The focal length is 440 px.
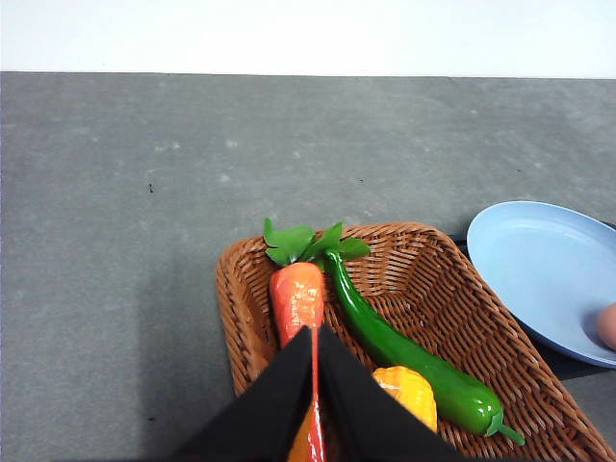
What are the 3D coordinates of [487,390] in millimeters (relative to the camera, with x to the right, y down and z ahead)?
(109, 105, 288)

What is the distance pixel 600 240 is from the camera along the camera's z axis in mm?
478

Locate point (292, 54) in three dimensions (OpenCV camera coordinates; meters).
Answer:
(-0.046, -0.283, 0.706)

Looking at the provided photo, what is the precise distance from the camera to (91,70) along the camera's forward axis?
0.639 meters

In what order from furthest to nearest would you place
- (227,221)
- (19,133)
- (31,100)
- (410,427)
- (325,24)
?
(325,24) > (31,100) > (19,133) > (227,221) > (410,427)

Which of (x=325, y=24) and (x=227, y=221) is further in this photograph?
(x=325, y=24)

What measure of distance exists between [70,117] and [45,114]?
0.030 m

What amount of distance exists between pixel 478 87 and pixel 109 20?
615mm

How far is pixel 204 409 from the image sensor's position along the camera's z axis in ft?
0.992

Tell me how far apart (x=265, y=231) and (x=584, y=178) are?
49.9 cm

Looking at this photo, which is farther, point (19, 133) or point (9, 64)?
point (9, 64)

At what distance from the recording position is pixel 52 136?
0.512 metres

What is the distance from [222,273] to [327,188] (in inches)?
9.17

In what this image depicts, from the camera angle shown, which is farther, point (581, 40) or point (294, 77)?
point (581, 40)

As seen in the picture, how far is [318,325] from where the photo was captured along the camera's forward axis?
30.0cm

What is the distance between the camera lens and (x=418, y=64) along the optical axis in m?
0.787

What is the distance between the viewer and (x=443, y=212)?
507mm

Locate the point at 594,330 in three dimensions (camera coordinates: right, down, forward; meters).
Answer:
(0.246, 0.090, 0.395)

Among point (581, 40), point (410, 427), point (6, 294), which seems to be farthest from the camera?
point (581, 40)

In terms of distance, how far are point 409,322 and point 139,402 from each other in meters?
0.212

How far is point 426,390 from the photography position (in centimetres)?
26.8

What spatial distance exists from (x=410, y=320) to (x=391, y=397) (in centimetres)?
29.1

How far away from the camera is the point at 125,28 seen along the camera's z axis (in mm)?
612
